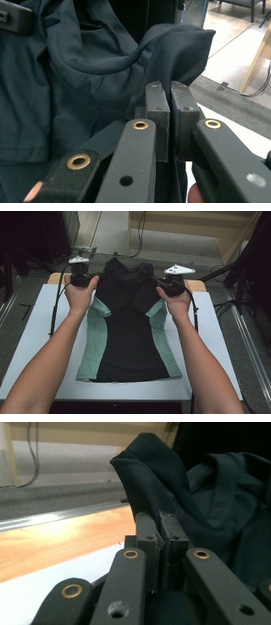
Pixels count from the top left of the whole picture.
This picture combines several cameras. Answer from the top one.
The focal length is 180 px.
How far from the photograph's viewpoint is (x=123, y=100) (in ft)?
0.499

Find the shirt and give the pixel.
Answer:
(58,84)

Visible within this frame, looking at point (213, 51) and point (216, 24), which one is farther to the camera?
point (216, 24)

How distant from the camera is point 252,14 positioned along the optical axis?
2.641 meters

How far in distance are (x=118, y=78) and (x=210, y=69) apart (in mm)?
1726

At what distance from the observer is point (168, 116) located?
0.082 meters

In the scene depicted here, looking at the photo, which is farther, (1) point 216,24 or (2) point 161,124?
(1) point 216,24

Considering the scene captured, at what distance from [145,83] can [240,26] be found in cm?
293.6

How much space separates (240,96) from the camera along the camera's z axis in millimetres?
1403

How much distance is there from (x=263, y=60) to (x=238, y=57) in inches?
21.59

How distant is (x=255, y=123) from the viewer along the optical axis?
47.33 inches

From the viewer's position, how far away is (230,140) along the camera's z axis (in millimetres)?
62

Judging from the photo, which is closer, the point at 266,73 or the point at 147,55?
the point at 147,55

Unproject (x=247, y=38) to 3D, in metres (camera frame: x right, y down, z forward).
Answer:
(1.422, -0.800, 2.198)

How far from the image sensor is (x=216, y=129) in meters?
0.069

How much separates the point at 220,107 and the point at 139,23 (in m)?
0.840

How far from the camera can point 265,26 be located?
97.76 inches

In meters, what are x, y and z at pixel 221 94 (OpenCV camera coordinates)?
(0.698, -0.058, 1.431)
